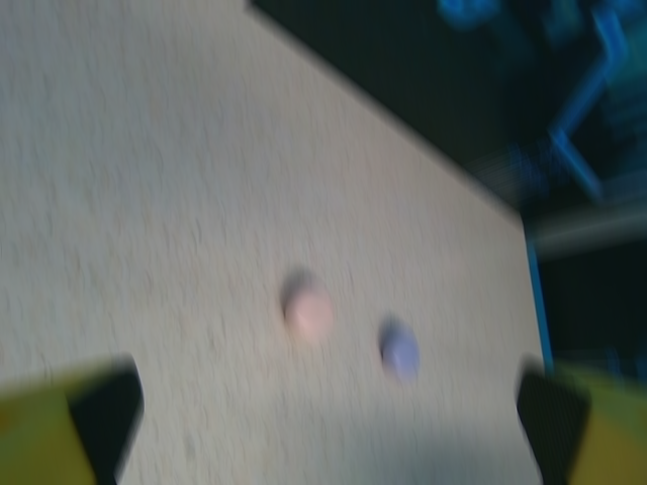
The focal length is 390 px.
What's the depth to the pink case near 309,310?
Roughly 34.0 centimeters from the viewpoint.
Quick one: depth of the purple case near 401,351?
I'd say 41.0 centimeters.
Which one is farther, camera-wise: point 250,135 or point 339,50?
Point 339,50 sits farther back.
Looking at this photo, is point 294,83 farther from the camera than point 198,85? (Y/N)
Y
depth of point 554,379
It's about 8.2 centimeters away.
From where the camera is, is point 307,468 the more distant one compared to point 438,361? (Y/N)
N
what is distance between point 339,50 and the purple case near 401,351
I get 35.5 centimeters.
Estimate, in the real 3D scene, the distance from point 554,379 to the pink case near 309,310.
approx 26.7 centimeters
